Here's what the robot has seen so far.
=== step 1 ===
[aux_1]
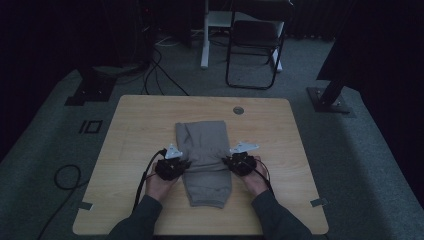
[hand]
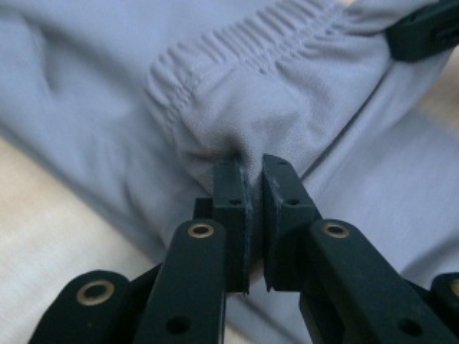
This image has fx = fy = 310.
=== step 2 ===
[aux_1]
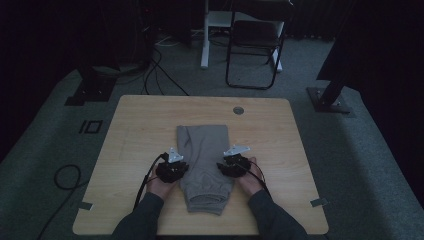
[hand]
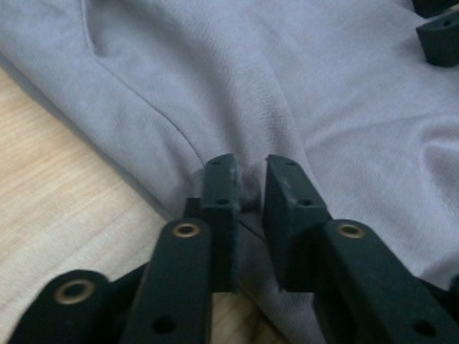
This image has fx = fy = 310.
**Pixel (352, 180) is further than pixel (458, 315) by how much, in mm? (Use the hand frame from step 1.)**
Estimated 117 mm.

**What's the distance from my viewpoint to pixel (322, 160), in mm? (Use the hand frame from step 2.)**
111 mm, roughly.

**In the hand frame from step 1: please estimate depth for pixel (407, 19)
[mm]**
I'd estimate 140 mm.

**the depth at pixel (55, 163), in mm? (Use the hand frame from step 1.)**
Roughly 137 mm.

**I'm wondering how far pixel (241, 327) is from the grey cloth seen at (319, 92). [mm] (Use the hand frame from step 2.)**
About 95 mm apart.

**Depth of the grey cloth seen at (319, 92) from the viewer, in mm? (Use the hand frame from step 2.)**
Around 131 mm.

